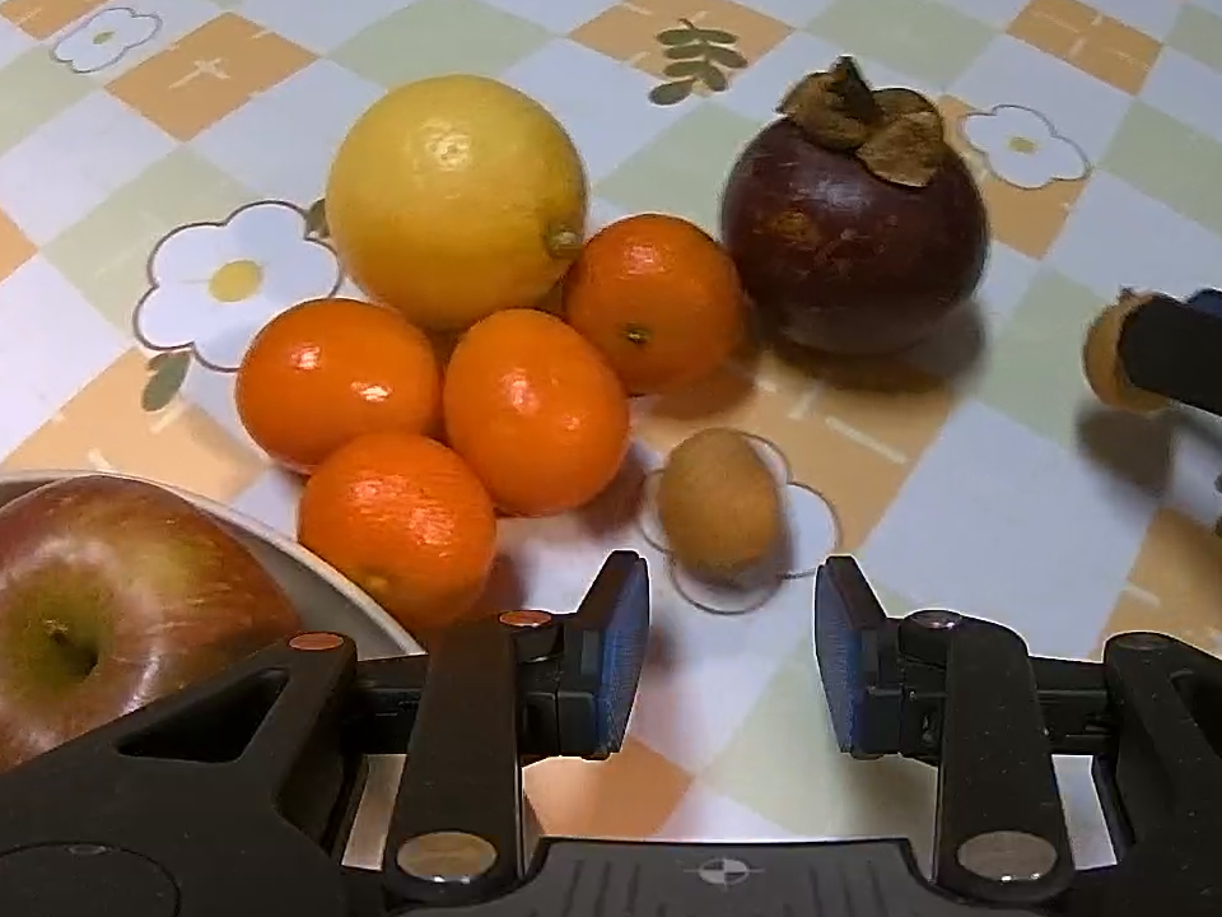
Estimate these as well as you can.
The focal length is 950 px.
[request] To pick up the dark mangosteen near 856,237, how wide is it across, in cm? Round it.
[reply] 5
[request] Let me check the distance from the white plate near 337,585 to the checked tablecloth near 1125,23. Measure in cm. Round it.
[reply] 36
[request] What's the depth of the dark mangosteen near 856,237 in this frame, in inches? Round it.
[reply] 7
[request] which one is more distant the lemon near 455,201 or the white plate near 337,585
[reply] lemon
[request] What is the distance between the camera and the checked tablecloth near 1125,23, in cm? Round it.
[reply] 36
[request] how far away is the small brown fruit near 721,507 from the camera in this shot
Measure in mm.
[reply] 170
